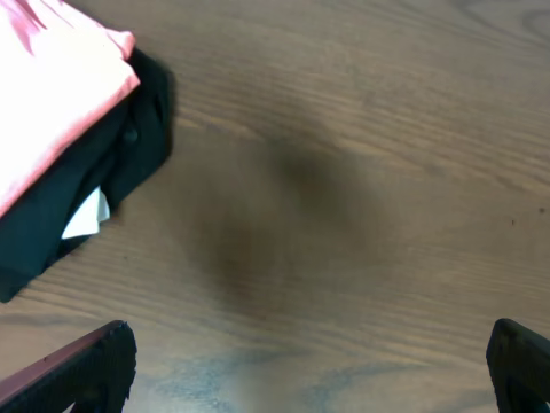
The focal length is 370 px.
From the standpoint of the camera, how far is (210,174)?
346 millimetres

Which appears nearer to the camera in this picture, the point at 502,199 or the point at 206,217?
the point at 206,217

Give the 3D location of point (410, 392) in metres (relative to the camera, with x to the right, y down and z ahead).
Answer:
(0.111, 0.152, 0.293)

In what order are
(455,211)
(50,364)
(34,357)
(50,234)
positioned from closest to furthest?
(50,364) < (50,234) < (34,357) < (455,211)

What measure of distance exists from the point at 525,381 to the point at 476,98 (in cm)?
40.2

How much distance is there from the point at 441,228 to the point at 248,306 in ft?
0.64

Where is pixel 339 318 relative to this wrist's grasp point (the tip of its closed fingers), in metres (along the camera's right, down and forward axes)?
(0.048, 0.060, 0.215)

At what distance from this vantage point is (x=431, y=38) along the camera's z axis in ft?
1.40

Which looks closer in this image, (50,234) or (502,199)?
(50,234)

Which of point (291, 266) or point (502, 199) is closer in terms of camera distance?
point (291, 266)

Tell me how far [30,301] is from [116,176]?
0.12m

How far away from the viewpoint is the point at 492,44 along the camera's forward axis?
431 mm

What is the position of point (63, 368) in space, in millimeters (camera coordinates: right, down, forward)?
(-39, 30, 72)

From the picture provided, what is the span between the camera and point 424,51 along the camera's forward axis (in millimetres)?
419

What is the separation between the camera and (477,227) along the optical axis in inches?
13.66

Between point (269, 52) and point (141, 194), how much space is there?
0.661 feet

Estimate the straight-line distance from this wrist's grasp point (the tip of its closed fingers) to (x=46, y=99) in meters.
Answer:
0.23

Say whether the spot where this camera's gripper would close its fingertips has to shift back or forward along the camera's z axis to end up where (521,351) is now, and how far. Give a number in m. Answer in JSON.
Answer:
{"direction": "back", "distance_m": 0.019}

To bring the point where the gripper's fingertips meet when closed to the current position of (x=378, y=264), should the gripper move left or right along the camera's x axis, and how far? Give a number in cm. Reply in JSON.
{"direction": "right", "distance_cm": 8.6}

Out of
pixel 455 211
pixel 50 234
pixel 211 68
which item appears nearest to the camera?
pixel 50 234

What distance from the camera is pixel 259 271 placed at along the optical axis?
319 millimetres

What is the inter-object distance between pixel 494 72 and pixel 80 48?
0.42 m

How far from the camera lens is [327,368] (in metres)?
0.30

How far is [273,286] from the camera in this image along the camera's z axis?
12.42 inches

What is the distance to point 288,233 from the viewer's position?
1.090 ft

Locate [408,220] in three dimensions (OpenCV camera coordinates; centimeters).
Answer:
(12.7, 1.4, 34.4)

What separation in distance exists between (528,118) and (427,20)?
0.17 meters
